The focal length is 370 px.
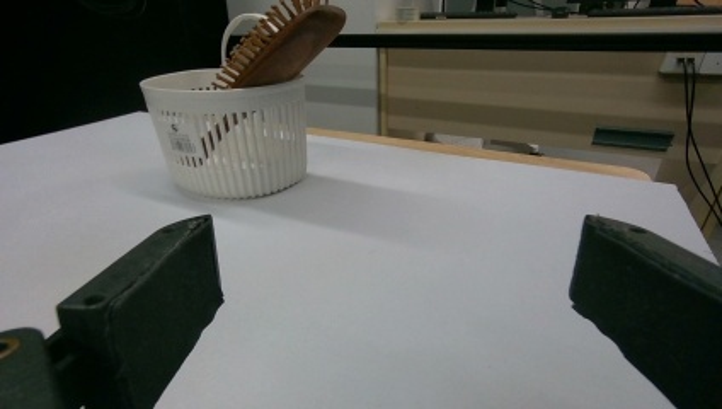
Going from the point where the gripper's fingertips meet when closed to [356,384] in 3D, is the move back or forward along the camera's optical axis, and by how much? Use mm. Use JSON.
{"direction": "forward", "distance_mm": 58}

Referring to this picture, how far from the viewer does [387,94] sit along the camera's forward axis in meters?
1.54

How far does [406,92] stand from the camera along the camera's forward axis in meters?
1.50

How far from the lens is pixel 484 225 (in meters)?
0.29

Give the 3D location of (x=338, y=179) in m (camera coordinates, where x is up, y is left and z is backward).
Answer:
(0.025, 0.023, -0.382)

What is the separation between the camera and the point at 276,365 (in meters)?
0.18

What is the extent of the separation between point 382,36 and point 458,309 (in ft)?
3.56

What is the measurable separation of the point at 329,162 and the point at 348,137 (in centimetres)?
15.9

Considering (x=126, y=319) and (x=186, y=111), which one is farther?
(x=186, y=111)

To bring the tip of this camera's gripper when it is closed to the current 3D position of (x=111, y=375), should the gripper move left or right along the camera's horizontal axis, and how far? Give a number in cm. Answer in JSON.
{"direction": "left", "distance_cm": 4.9}

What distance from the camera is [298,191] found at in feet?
1.18

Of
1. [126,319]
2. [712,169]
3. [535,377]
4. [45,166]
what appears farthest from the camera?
[712,169]

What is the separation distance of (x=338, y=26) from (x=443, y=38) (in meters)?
0.85

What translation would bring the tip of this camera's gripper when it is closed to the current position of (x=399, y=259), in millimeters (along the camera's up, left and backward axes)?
(-32, -18, -143)

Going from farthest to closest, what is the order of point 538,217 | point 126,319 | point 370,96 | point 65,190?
point 370,96
point 65,190
point 538,217
point 126,319

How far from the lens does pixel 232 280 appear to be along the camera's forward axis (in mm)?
241

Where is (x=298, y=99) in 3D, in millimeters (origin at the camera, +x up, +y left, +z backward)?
(96, 56, -340)

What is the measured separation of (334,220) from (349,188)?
65 millimetres

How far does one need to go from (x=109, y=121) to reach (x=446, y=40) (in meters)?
0.85

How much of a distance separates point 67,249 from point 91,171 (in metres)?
0.19

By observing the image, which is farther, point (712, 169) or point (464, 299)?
point (712, 169)

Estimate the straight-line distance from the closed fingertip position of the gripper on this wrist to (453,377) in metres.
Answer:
0.10

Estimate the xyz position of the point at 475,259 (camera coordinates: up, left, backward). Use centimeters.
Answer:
(-3.8, -7.9, -25.1)

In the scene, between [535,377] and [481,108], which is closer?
[535,377]

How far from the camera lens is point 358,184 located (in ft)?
1.21

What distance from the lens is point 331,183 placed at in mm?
377

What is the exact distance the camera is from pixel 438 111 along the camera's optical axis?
147.6 centimetres
